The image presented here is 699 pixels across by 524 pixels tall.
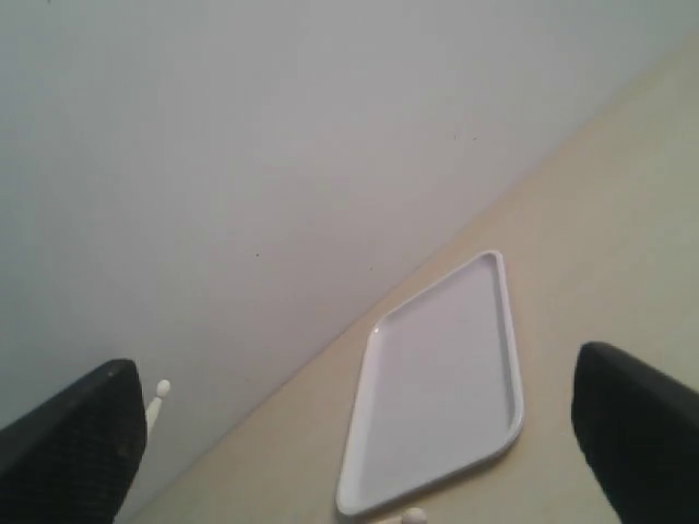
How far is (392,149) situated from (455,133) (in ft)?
0.26

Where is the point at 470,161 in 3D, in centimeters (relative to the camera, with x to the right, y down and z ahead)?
(15.1, -9.9, 66.4)

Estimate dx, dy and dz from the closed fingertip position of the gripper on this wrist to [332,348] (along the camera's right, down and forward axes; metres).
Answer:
(-0.022, 0.114, 0.622)

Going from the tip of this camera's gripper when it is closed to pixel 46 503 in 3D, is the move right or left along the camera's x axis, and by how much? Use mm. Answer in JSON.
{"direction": "left", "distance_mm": 49}

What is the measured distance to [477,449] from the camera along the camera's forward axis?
1.350ft

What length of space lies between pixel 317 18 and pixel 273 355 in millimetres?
450

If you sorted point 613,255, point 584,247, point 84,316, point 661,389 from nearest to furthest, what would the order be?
1. point 661,389
2. point 613,255
3. point 584,247
4. point 84,316

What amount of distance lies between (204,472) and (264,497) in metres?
0.21

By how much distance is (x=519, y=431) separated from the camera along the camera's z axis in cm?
39.2

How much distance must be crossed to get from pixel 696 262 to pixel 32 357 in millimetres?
791

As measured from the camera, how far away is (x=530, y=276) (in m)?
0.52

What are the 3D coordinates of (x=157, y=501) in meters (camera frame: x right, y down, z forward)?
(-0.284, 0.390, 0.814)

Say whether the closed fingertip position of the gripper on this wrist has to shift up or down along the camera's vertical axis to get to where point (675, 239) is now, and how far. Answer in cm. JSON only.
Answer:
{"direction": "up", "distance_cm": 3.5}

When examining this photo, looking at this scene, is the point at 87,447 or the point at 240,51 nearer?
the point at 87,447

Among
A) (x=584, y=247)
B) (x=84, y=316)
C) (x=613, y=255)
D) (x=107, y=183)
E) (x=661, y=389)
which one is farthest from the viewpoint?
(x=84, y=316)

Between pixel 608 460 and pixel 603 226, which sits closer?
pixel 608 460

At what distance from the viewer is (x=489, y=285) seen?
557mm

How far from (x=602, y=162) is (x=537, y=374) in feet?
0.87

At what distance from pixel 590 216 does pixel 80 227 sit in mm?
589

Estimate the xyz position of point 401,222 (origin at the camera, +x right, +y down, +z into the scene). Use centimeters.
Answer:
(7.0, -2.5, 69.3)

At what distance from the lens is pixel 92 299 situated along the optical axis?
722 mm

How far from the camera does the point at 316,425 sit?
0.62m

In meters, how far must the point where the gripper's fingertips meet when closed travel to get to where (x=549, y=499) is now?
0.28

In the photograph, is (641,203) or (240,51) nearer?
(641,203)

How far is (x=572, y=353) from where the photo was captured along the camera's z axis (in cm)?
40.9

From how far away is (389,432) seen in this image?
0.51m

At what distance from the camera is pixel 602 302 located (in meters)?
0.42
